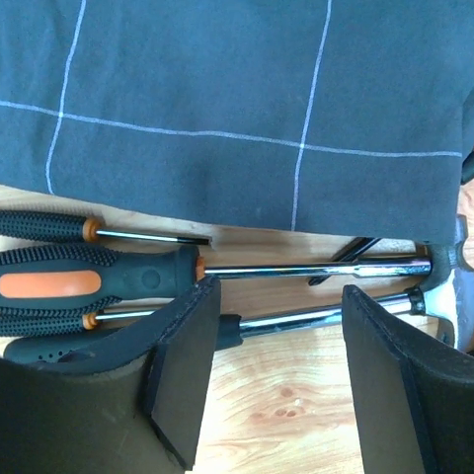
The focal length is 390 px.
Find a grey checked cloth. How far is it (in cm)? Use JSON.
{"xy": [311, 116], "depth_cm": 14.7}
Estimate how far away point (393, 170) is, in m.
0.155
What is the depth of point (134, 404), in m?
0.064
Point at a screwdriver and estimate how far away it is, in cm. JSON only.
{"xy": [39, 226], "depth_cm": 16.7}
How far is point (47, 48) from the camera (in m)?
0.150
